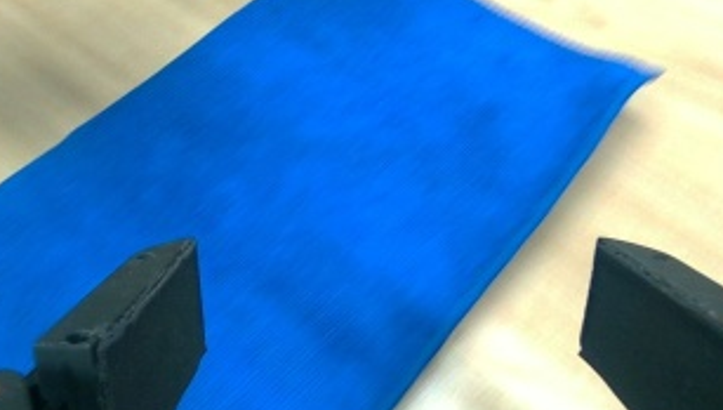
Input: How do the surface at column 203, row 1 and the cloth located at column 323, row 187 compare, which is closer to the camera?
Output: The cloth located at column 323, row 187.
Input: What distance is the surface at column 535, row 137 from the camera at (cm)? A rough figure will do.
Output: 19 centimeters.
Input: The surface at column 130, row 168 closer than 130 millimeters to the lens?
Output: No.
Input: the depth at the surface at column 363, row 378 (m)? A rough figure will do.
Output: 0.15 meters.
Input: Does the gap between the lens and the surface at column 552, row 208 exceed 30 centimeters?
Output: No.
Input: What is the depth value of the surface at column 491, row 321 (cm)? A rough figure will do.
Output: 16 centimeters.
